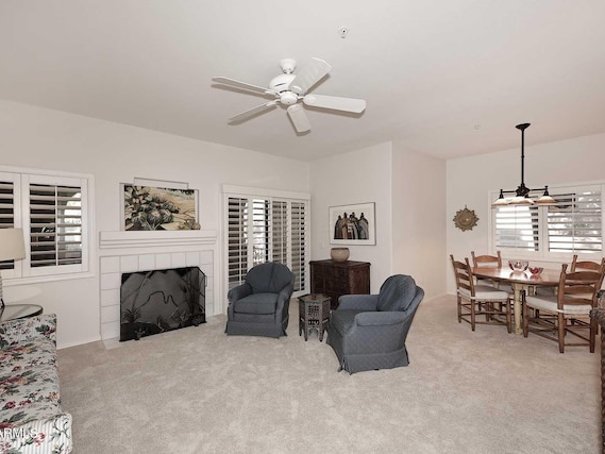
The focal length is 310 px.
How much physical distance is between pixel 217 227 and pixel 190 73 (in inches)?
103

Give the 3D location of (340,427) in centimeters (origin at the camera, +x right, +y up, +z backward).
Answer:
(27, -142, -217)

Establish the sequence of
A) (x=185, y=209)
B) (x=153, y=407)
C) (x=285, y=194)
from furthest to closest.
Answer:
(x=285, y=194) → (x=185, y=209) → (x=153, y=407)

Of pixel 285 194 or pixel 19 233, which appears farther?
pixel 285 194

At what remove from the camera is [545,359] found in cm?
322

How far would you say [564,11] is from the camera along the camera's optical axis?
77.6 inches

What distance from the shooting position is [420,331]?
4100 millimetres

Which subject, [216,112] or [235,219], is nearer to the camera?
[216,112]

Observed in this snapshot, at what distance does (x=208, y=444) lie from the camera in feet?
6.61

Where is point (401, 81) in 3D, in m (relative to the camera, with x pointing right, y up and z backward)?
(0.92, 1.36, -2.88)

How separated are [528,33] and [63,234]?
16.1 feet

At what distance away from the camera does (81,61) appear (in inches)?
98.8

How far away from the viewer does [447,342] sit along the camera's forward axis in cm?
369

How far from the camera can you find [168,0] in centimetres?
185

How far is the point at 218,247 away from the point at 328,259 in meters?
2.02

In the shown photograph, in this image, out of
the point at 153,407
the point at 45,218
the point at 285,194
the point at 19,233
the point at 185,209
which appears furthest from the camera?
the point at 285,194

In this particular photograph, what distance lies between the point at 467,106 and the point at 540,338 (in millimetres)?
2951

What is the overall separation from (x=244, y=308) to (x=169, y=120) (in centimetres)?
256

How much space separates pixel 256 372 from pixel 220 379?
339 millimetres

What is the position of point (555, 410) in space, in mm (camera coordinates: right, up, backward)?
(1920, -1397, -2350)

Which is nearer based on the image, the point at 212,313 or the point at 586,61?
the point at 586,61

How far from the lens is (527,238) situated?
526 cm

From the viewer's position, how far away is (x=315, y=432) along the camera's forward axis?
83.8 inches
